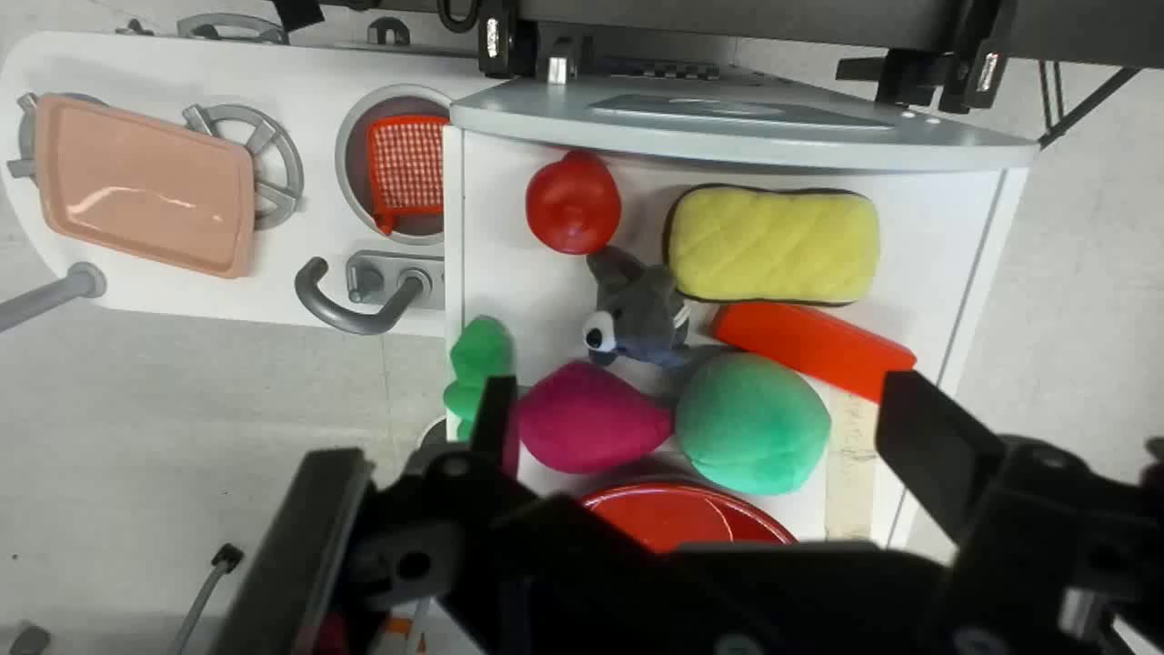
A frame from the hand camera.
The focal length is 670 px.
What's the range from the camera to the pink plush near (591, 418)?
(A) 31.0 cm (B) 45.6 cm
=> (A)
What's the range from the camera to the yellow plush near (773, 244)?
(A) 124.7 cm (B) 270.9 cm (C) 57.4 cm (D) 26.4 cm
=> (D)
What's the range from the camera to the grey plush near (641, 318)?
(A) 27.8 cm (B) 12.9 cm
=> (A)
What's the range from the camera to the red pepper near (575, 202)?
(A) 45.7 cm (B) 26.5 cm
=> (B)
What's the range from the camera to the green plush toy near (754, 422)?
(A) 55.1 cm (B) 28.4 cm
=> (B)
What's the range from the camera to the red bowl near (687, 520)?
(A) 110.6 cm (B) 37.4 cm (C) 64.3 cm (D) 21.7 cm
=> (B)
